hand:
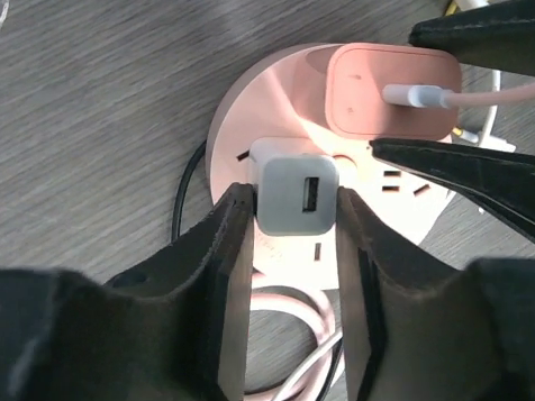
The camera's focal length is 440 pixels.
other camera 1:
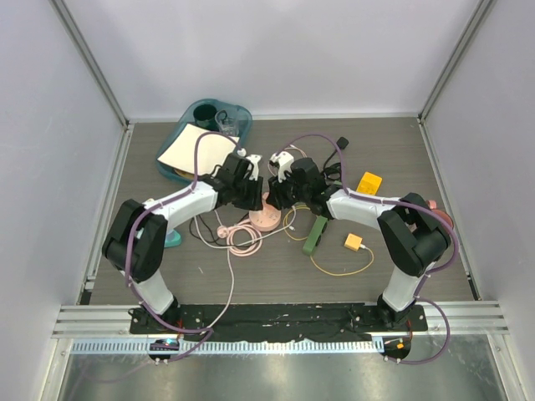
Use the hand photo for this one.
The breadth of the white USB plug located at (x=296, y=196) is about 2.6 cm.
